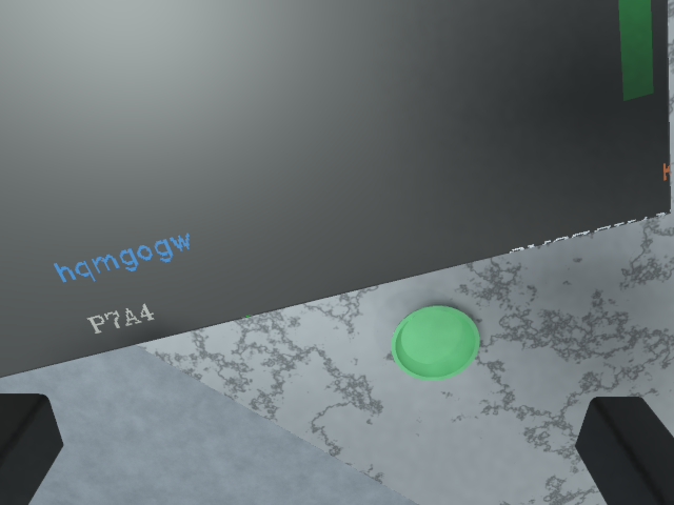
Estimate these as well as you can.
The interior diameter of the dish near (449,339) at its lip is 51 mm.
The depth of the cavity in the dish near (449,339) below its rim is 8 mm.
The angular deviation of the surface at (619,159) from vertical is 90°.
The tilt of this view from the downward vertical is 23°.
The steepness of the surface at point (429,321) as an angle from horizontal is 0°.
